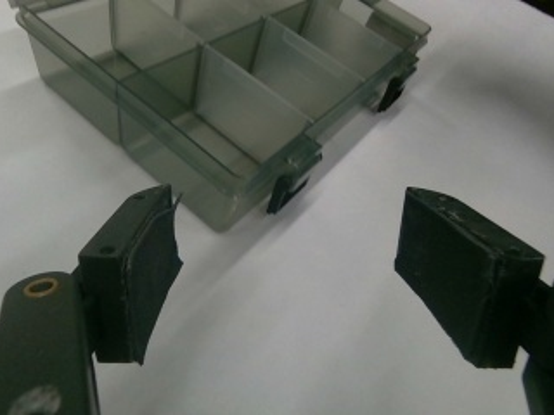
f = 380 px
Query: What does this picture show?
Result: A robot gripper's two dark jaws are open over a white surface, with a translucent grey compartment box in front of them.
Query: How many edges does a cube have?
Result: A cube has 12 edges.
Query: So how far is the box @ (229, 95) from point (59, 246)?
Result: 0.099 m or so.
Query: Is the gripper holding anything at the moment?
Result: No, its jaws are open with nothing between them.
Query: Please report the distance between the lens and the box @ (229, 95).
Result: Roughly 0.177 m from the viewpoint.
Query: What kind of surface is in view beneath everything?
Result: A plain white surface
